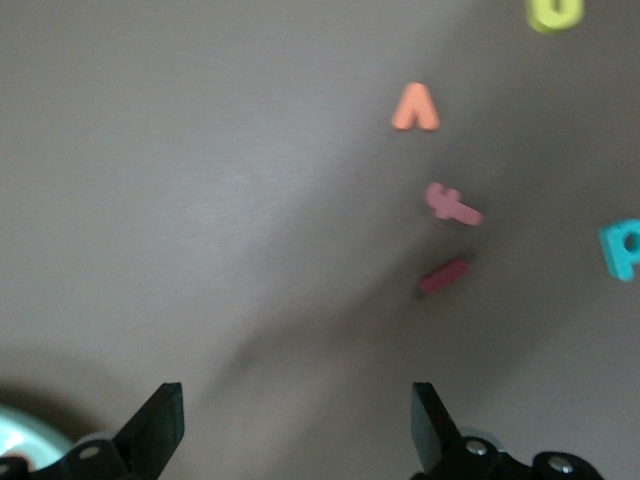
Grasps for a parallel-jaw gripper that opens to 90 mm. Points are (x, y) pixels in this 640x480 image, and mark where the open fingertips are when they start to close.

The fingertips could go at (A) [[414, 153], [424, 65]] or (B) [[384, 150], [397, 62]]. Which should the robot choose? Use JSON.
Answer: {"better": "A", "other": "slips"}

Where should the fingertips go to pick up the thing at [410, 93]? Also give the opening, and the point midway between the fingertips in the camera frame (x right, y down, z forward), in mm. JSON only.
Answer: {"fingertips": [[410, 55], [419, 161]], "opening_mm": 57, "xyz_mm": [50, -74, 210]}

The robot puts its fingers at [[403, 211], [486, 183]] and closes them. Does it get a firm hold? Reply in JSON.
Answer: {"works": true}

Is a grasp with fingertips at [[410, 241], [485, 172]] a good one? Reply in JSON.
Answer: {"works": true}

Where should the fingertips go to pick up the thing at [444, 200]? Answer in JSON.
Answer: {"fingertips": [[424, 232], [472, 182]]}

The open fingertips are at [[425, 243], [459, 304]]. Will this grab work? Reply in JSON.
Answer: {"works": true}

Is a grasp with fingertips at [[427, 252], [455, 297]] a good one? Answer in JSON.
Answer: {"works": true}

